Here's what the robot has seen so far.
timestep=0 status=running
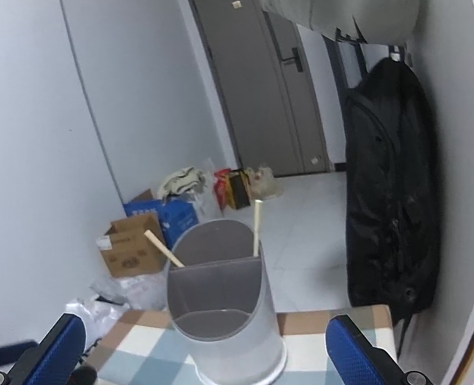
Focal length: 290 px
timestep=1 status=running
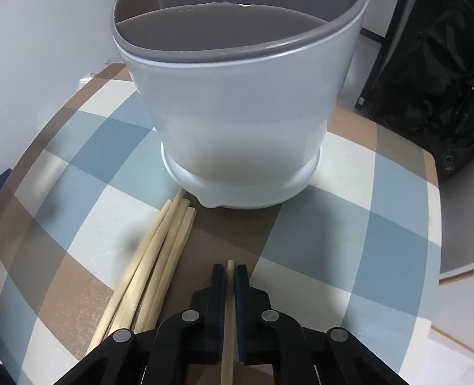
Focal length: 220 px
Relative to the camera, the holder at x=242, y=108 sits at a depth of 6.8 cm.
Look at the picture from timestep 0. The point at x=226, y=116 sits 260.3 cm from the camera.
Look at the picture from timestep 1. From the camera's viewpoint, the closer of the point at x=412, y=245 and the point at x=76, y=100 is the point at x=412, y=245.
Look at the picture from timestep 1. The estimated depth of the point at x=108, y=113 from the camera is 19.4 cm.
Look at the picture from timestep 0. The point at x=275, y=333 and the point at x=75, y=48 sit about 157.7 cm from each other.
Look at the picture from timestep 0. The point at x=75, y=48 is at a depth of 121.4 cm.
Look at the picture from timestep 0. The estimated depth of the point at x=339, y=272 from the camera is 111.3 cm.
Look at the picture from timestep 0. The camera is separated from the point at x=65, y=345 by 7.5 cm.
